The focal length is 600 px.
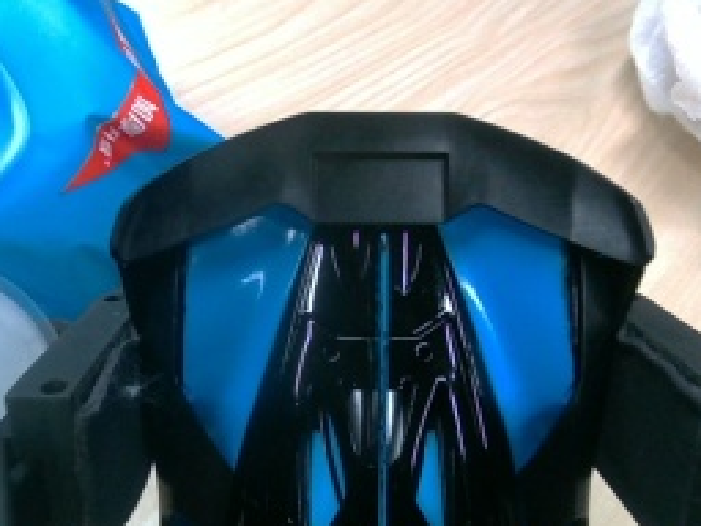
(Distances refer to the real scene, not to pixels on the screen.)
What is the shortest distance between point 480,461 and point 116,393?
0.156ft

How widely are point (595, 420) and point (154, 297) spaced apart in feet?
0.198

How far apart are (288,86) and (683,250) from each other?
170mm

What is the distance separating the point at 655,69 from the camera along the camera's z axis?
267mm

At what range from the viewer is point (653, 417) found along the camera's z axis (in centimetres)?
7.3

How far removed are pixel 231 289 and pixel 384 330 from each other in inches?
0.76

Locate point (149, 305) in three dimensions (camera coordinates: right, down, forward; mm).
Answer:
(-26, 5, 74)

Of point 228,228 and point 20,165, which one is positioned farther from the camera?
point 20,165

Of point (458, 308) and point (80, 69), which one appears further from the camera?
point (80, 69)

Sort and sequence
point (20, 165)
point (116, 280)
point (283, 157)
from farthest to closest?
point (116, 280), point (20, 165), point (283, 157)

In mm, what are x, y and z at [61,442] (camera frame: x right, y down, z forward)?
(-32, 20, 63)

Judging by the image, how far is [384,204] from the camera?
0.220ft

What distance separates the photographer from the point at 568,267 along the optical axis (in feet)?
0.243

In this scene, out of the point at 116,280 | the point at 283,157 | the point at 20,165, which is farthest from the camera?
the point at 116,280

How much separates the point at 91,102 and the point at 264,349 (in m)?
0.094

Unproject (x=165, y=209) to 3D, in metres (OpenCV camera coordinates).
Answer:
(-0.022, -0.006, 0.069)

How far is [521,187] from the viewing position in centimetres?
6.9

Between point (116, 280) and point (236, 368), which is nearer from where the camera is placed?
point (236, 368)

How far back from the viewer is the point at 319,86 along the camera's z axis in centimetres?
26.3

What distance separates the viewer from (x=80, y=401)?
6.5 cm

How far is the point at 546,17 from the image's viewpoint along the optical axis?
31.8 centimetres

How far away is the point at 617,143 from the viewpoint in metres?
0.263
